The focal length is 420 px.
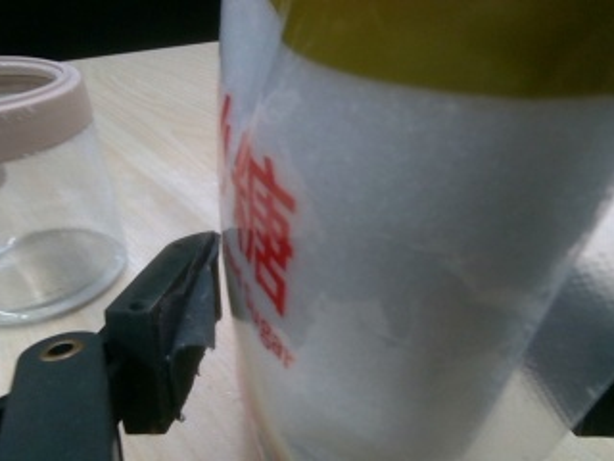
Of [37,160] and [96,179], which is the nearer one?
[37,160]

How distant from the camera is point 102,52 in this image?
61.9cm

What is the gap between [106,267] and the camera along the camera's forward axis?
0.644 ft

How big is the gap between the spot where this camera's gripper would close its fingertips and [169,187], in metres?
0.203

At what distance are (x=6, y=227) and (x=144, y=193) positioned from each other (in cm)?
11.9

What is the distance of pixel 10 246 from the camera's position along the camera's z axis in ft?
0.541

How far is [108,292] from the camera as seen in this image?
19.9 cm

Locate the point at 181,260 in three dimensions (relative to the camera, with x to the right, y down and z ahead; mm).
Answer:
(-25, 6, 85)

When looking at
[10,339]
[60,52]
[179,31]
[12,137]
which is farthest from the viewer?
[179,31]

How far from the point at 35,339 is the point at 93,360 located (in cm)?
14.4

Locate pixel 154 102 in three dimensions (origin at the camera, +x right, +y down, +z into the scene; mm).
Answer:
(-150, -126, 413)

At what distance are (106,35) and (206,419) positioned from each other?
636 millimetres

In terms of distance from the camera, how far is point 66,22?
22.81 inches

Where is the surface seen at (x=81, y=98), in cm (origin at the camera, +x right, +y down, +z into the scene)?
(-8.9, -5.2, 16.5)

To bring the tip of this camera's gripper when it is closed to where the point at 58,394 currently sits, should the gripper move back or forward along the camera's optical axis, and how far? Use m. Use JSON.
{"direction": "back", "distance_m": 0.057}

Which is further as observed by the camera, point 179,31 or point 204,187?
point 179,31

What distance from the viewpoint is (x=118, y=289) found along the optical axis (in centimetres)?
20.1

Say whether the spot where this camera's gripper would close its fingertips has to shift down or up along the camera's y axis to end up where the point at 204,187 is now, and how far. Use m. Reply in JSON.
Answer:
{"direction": "up", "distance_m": 0.036}

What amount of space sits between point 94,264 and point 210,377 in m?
0.076

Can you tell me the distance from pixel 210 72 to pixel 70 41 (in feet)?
0.815

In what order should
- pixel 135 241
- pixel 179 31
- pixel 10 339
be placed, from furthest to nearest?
pixel 179 31 → pixel 135 241 → pixel 10 339

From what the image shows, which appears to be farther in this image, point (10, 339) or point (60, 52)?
point (60, 52)

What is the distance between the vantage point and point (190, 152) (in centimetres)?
32.7

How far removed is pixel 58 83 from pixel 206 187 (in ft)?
0.430

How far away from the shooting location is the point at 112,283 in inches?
7.94

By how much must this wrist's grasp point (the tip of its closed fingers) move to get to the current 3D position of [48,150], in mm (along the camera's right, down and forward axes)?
(-105, -36, 41)

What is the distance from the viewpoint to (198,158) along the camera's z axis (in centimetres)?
31.9
